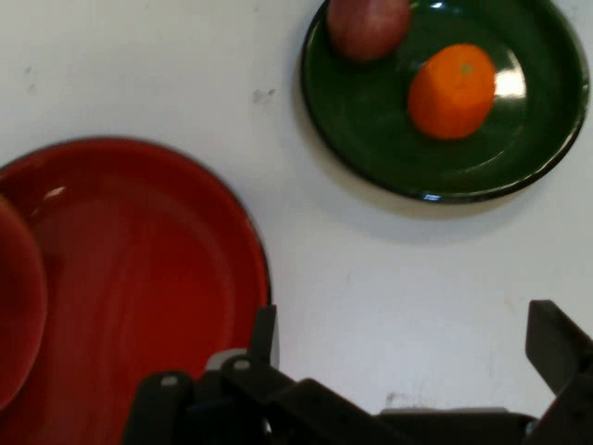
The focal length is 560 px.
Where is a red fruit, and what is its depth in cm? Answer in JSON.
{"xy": [367, 26], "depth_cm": 43.1}
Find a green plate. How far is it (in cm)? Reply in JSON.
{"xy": [372, 139], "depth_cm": 45.2}
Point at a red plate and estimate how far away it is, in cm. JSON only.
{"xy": [139, 287], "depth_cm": 41.1}
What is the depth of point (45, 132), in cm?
45.9
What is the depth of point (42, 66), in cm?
48.1
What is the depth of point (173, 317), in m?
0.404
